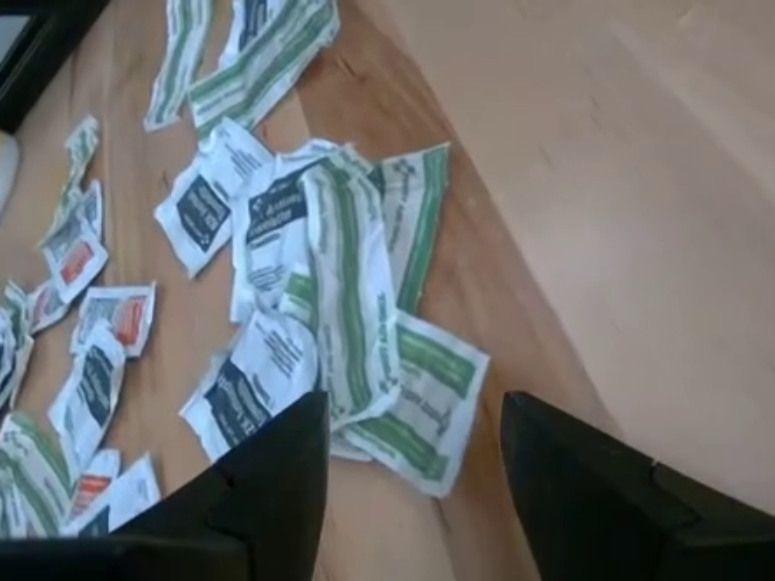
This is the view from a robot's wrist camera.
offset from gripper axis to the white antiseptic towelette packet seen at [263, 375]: 4.2 cm to the left, 2.1 cm down
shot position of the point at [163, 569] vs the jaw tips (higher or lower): lower
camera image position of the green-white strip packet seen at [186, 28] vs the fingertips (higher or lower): higher
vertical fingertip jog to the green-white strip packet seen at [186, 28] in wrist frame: 9.2 cm up
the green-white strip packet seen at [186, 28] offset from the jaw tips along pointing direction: 22.6 cm
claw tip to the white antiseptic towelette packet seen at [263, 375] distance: 7.4 cm
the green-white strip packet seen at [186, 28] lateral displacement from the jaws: 10.4 cm to the left
